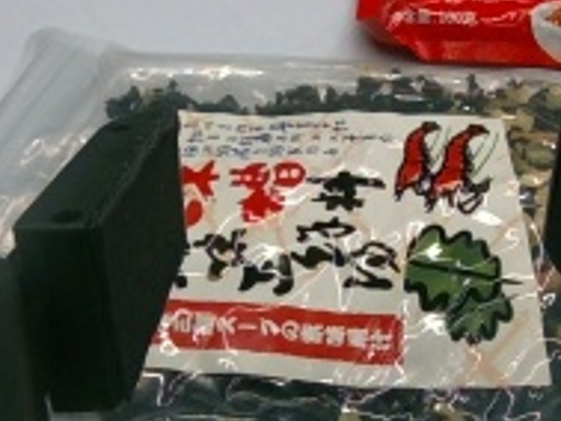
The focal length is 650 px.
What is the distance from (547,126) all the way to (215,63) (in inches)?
5.20

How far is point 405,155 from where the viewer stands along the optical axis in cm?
20.4

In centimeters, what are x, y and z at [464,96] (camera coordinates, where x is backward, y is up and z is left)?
(-22.9, 4.2, -6.7)

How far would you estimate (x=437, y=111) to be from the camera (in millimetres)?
221

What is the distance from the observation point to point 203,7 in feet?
1.00

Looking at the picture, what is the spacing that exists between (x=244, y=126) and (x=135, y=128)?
0.12 meters

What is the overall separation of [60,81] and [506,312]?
0.19m

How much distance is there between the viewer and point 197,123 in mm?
228

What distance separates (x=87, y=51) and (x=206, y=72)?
0.192 feet

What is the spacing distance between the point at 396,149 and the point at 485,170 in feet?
0.10

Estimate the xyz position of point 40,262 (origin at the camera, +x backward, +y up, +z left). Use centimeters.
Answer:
(-7.8, -0.6, 2.8)

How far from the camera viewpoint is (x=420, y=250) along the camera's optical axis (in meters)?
0.18

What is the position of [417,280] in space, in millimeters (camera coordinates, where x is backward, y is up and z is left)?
(-172, -19, -37)

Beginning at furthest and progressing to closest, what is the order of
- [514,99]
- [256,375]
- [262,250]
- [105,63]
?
[105,63]
[514,99]
[262,250]
[256,375]

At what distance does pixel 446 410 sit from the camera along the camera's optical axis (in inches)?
6.00

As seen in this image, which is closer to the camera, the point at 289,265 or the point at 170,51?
the point at 289,265

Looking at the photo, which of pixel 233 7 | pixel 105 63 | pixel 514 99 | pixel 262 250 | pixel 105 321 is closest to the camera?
pixel 105 321

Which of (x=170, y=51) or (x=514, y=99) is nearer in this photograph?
(x=514, y=99)

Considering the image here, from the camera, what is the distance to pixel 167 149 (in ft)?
0.34

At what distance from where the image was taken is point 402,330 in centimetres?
16.5

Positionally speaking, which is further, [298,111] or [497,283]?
[298,111]

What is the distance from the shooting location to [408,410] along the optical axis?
15.4 centimetres

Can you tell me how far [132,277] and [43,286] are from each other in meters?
0.01
